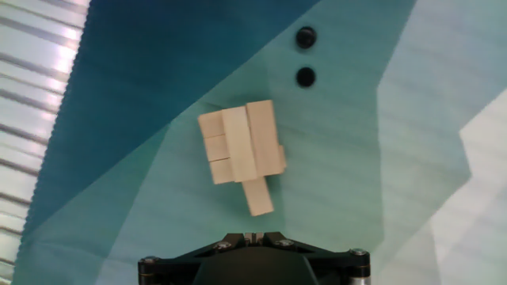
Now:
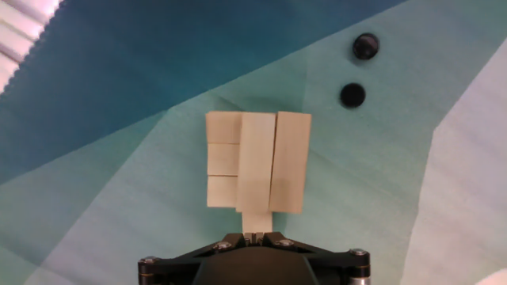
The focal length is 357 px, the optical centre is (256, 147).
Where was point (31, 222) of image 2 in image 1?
[93, 227]
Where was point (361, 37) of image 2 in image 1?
[301, 31]
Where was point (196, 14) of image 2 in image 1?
[174, 46]
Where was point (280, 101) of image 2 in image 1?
[252, 95]
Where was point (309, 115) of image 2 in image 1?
[270, 101]
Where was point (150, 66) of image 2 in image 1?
[150, 93]
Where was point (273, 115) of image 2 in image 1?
[243, 107]
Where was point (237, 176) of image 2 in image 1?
[229, 158]
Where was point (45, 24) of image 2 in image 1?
[68, 81]
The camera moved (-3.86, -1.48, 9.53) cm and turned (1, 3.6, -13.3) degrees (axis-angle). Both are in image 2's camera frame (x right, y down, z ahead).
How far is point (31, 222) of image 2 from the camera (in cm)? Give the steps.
In image 1: (93, 227)
Lens distortion: small
With the camera's turn undone = (93, 227) rotated by (-1, -3.6, 13.3) degrees = (49, 192)
Shift in y = 192 − 222 = -30 px
Pixels from centre = 192 − 147 = 45 px
Depth = (focal length × move down − pixels from centre × move ahead) / shift = (357 × (-1.48) − 45 × 9.53) / (-30) = (-528.36 − 428.85) / (-30) = -957.21 / (-30) = 31.9 cm
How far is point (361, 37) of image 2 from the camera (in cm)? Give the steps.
In image 1: (301, 31)
Lens distortion: small
With the camera's turn undone = (301, 31) rotated by (-1, -3.6, 13.3) degrees = (303, 49)
Shift in x = 303 − 361 = -58 px
Pixels from centre = 303 − 256 = 47 px
Depth = (focal length × move right − pixels from centre × move ahead) / shift = (357 × (-3.86) − 47 × 9.53) / (-58) = (-1378.02 − 447.91) / (-58) = -1825.93 / (-58) = 31.5 cm
